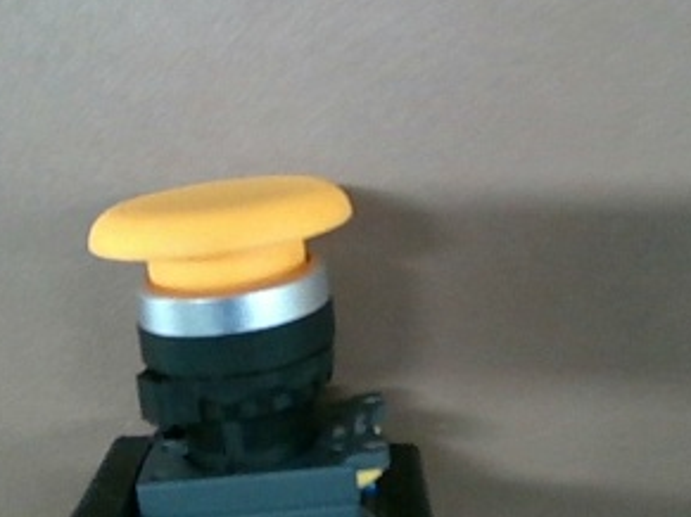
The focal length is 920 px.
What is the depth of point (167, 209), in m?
0.14
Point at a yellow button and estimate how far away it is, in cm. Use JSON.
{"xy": [222, 238], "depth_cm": 13.6}
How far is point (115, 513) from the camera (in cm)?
13.3
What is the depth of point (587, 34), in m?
0.15
